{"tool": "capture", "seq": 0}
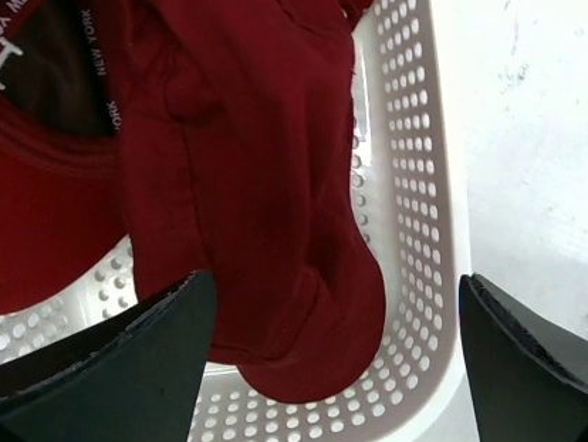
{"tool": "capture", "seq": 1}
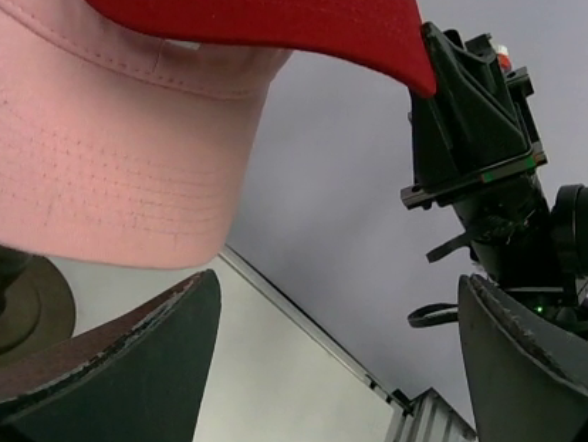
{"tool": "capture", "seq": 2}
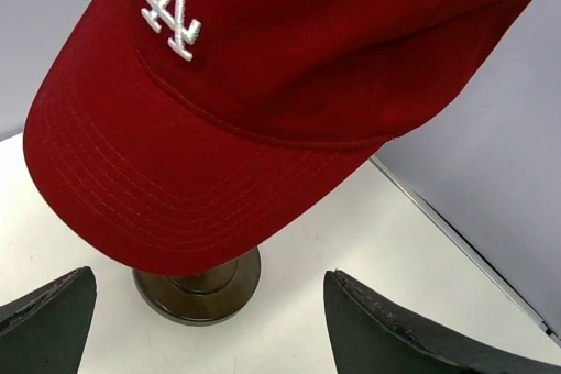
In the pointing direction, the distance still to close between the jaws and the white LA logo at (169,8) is 7.3 cm.
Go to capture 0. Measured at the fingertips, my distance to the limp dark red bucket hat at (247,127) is 6.9 cm.
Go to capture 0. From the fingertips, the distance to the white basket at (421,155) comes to 15.4 cm.
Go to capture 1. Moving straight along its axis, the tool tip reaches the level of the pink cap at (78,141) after 7.4 cm.
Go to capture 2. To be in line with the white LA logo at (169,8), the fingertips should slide 1.6 cm to the left.
